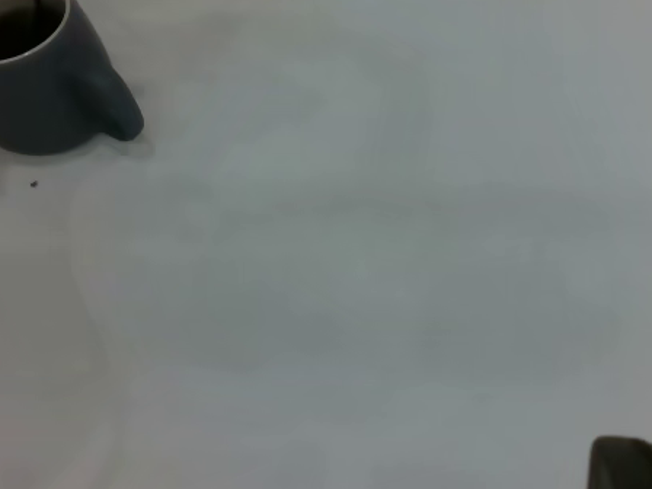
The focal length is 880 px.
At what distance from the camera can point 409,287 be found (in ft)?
1.74

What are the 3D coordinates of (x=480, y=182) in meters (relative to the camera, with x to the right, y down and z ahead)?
(0.099, -0.040, 0.564)

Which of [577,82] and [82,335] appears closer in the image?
[82,335]

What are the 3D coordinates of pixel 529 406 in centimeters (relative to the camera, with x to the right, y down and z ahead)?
(11.3, 9.1, 49.0)

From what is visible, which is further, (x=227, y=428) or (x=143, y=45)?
(x=143, y=45)

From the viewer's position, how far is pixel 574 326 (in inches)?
20.17

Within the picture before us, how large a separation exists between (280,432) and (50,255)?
0.18m

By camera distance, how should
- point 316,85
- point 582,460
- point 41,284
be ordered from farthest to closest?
point 316,85, point 41,284, point 582,460

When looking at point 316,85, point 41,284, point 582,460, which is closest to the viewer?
point 582,460

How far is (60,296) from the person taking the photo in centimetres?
53.5

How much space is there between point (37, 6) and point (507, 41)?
0.31 metres

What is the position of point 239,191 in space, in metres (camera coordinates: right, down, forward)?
(-0.055, -0.034, 0.567)

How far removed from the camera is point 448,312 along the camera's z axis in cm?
52.0

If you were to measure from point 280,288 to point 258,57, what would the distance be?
0.596 feet

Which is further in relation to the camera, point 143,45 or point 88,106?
point 143,45

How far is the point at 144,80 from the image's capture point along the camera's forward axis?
2.014 feet

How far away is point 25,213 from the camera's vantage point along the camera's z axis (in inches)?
22.21

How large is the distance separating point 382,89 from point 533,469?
0.893ft

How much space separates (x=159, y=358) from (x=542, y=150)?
276 millimetres

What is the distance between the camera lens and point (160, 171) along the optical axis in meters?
0.58

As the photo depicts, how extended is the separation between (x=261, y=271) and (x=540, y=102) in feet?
0.73

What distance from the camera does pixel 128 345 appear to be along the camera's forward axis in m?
0.52

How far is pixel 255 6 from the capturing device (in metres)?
0.65
